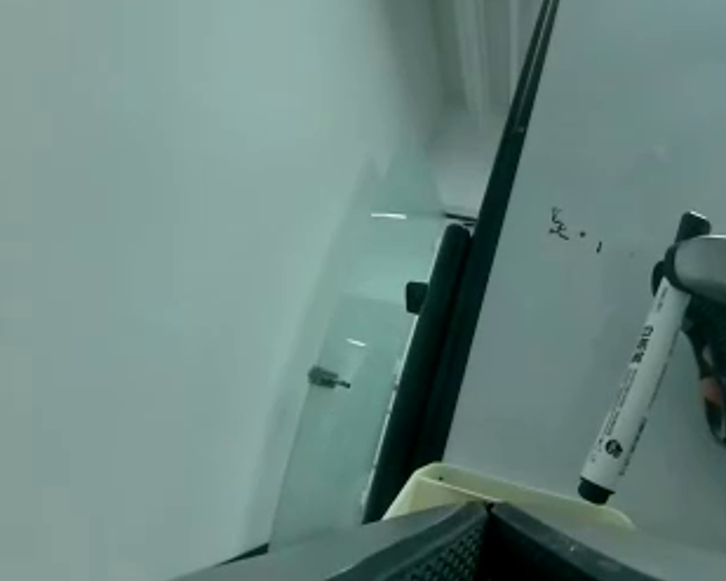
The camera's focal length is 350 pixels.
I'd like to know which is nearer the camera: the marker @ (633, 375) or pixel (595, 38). the marker @ (633, 375)
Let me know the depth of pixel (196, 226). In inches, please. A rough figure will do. 48 in
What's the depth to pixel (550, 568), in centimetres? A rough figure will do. 6 cm
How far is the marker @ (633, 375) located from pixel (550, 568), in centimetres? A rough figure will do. 10 cm
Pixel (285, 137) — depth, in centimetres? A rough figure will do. 146 cm
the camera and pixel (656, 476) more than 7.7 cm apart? yes
